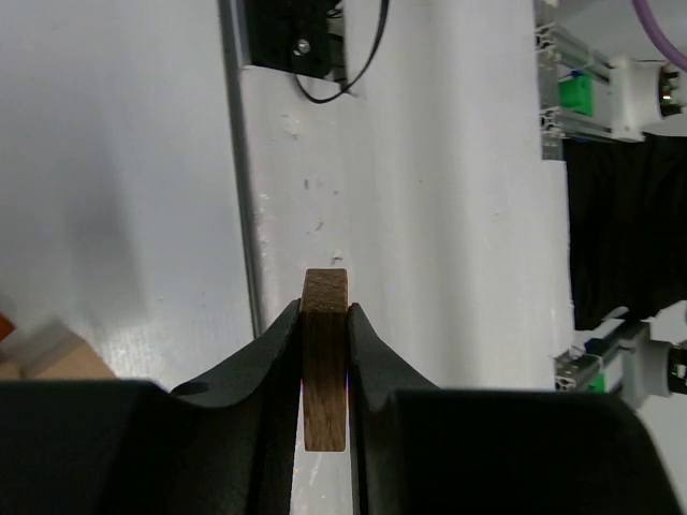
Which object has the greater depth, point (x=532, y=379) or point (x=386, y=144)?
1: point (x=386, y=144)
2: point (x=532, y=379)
2: point (x=532, y=379)
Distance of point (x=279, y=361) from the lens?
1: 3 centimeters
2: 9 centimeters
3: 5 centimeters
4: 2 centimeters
2: 9 centimeters
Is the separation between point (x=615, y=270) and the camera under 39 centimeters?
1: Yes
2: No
2: No
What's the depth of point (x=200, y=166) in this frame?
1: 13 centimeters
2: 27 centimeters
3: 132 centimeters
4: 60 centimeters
2: 27 centimeters
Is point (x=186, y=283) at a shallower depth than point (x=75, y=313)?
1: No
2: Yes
1: No
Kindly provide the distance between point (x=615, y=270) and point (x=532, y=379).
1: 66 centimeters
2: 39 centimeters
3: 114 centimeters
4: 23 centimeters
2: 39 centimeters
